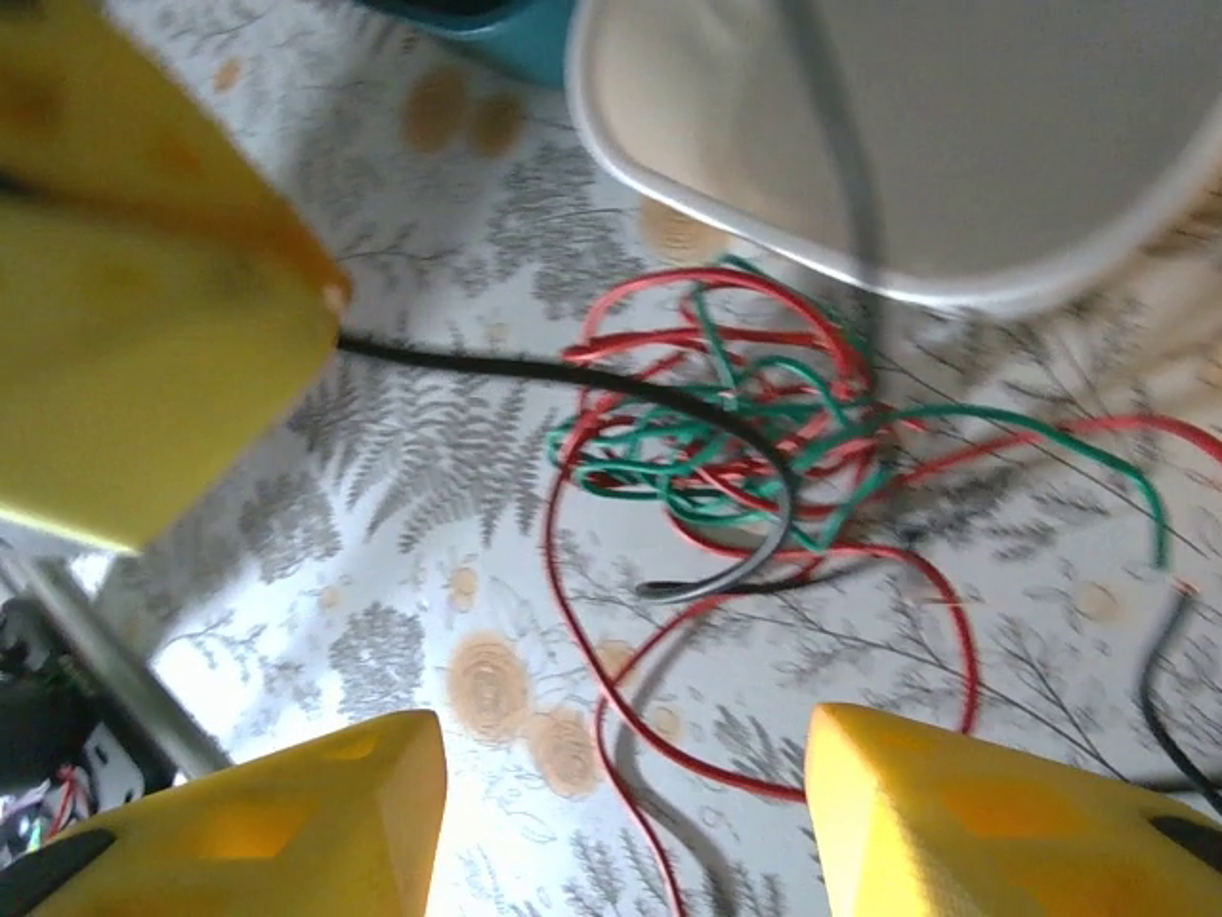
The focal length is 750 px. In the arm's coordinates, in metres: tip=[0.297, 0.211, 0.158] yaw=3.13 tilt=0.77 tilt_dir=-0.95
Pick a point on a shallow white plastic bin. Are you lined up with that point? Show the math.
Shallow white plastic bin: at (1041, 134)
Spot straight below the gripper: (867, 646)
Error right in the image ≈ 0.057 m
Error up in the image ≈ 0.140 m
Image right, in the arm's axes = (cos(yaw), sin(yaw)) = (cos(3.13), sin(3.13)) = (-1.000, 0.012)
Image up, in the arm's axes = (-sin(yaw), cos(yaw)) = (-0.012, -1.000)
Move = error right × image right + error up × image up = 0.057 × (-1.000, 0.012) + 0.140 × (-0.012, -1.000) = (-0.059, -0.139) m
Target = tip + move = (0.297, 0.211) + (-0.059, -0.139) = (0.238, 0.072) m
Distance to move = √((-0.059)² + (-0.139)²) = 0.151 m
Lined up (within 0.02 m)? 0.151 ≥ 0.02, so no
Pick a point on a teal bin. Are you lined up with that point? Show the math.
Teal bin: at (520, 37)
Spot straight below the gripper: (867, 646)
Error right in the image ≈ -0.082 m
Error up in the image ≈ 0.191 m
Image right, in the arm's axes = (cos(yaw), sin(yaw)) = (cos(3.13), sin(3.13)) = (-1.000, 0.012)
Image up, in the arm's axes = (-sin(yaw), cos(yaw)) = (-0.012, -1.000)
Move = error right × image right + error up × image up = -0.082 × (-1.000, 0.012) + 0.191 × (-0.012, -1.000) = (0.080, -0.192) m
Target = tip + move = (0.297, 0.211) + (0.080, -0.192) = (0.377, 0.019) m
Distance to move = √(0.080² + (-0.192)²) = 0.208 m
Lined up (within 0.02 m)? 0.208 ≥ 0.02, so no
